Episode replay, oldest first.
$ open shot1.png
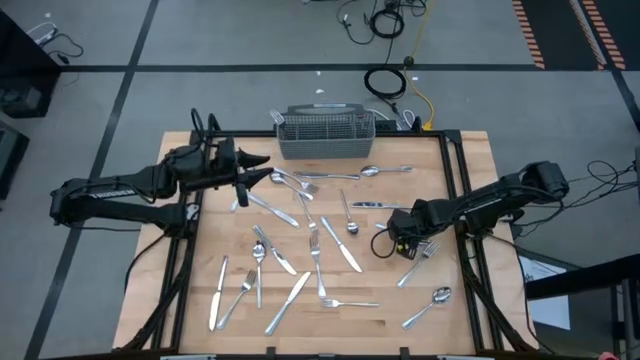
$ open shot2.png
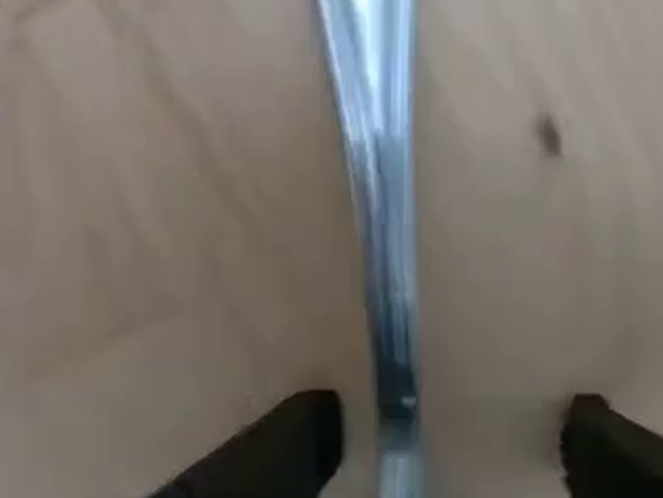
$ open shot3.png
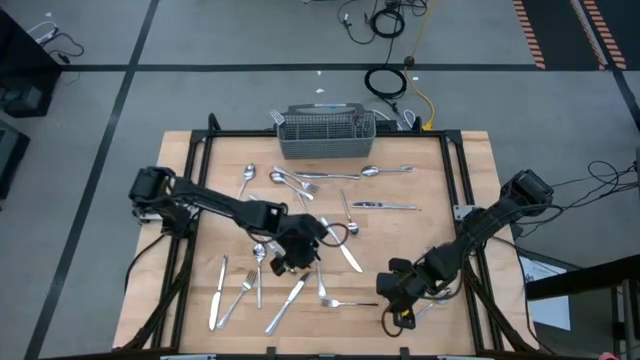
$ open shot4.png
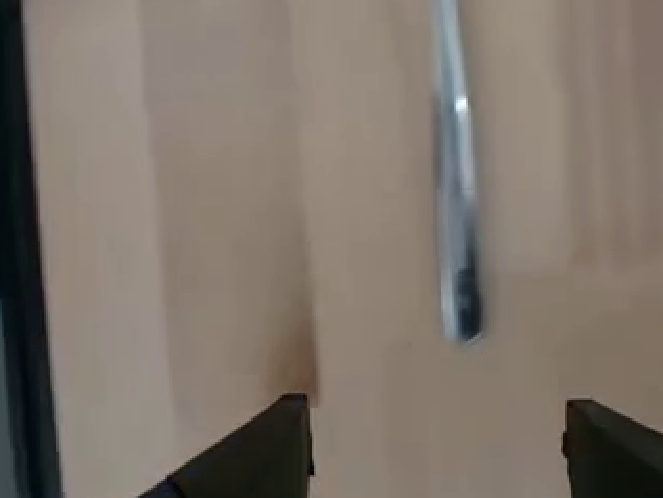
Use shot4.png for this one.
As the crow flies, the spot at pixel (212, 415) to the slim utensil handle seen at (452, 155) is 0.10 metres.
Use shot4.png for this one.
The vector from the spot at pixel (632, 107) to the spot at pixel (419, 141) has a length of 0.05 metres.
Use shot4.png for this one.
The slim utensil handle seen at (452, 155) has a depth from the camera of 0.16 metres.
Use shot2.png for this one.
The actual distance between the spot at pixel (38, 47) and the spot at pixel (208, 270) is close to 0.03 metres.
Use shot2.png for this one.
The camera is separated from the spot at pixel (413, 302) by 0.09 metres.
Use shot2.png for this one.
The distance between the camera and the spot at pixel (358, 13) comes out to 0.08 metres.
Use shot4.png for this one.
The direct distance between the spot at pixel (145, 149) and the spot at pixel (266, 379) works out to 0.08 metres.
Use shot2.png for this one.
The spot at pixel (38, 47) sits 0.08 metres from the camera.
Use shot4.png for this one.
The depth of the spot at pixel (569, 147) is 0.15 metres.
